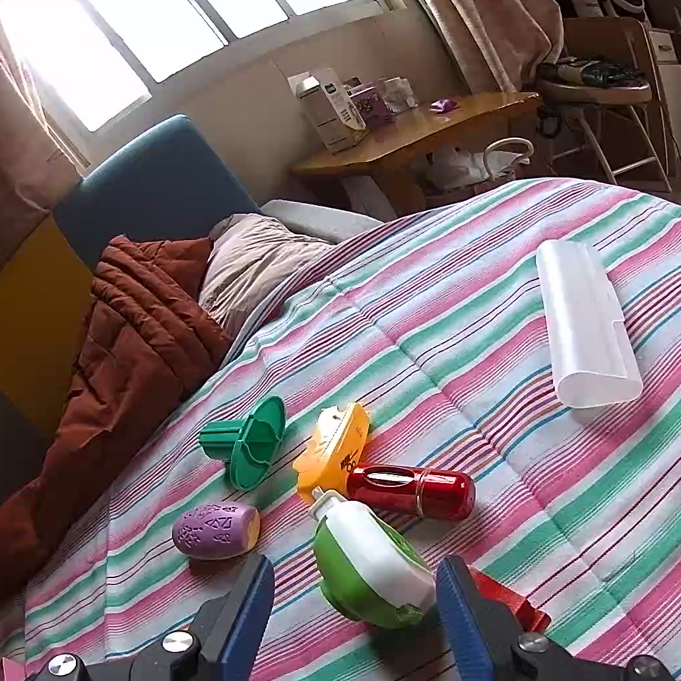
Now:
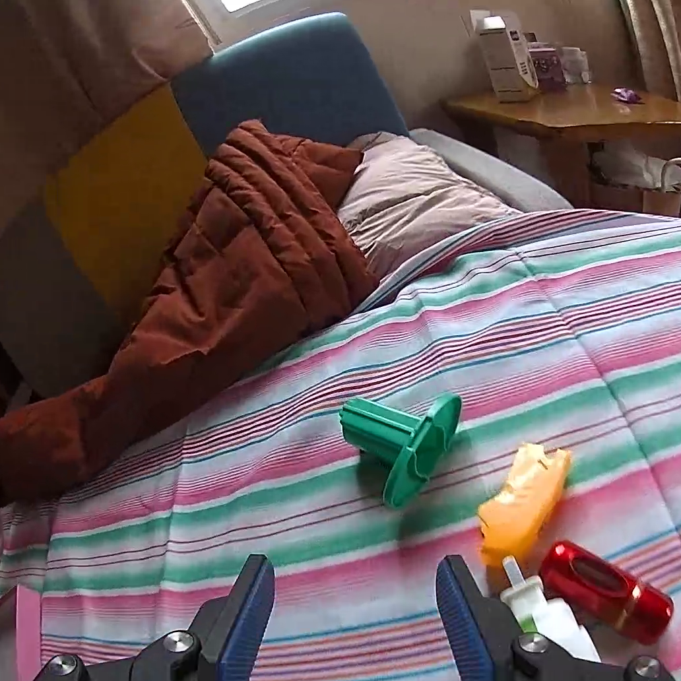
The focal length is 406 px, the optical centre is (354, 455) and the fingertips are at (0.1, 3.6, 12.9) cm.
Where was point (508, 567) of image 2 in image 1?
[315, 493]
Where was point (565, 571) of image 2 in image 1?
[367, 485]
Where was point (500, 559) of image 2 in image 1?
[310, 492]
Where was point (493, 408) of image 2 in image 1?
[313, 398]
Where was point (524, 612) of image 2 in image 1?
[323, 516]
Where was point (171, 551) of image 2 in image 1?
[110, 584]
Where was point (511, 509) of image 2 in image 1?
[315, 455]
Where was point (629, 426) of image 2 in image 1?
[420, 368]
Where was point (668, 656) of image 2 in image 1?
[494, 530]
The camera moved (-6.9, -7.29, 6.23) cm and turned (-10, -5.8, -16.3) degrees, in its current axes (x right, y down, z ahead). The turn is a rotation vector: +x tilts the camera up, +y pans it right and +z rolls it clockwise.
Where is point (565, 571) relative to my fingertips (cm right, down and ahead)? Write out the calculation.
In image 1: (367, 485)
Lens distortion: too large to triangulate
Depth ≈ 16.4 cm
Right of the camera ≈ 9.8 cm
Down from the camera ≈ 5.4 cm
Offset = (right, down, depth) − fingertips = (9.8, 5.4, 16.4) − (0.1, 3.6, 12.9) = (9.7, 1.8, 3.5) cm
If I closed now, would that point be between the fingertips? no
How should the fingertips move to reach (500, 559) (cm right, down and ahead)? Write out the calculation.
In image 1: (310, 492)
Lens distortion: small
Corrected for the turn = (310, 492) rotated by (10, 5.8, 16.3) degrees = (352, 414)
Parallax in x = 352 − 500 = -148 px
Pixels from centre = 352 − 354 = -2 px
Depth = (focal length × move right − pixels from centre × move ahead) ÷ parallax = (406 × (-6.9) − (-2) × 6.23) ÷ (-148) = (-2801.4 − (-12.46)) ÷ (-148) = -2788.94 ÷ (-148) = 18.8 cm
Right of the camera ≈ 7.3 cm
Down from the camera ≈ 5.3 cm
Offset = (right, down, depth) − fingertips = (7.3, 5.3, 18.8) − (0.1, 3.6, 12.9) = (7.2, 1.7, 5.9) cm
If I closed now, would that point be between the fingertips? no
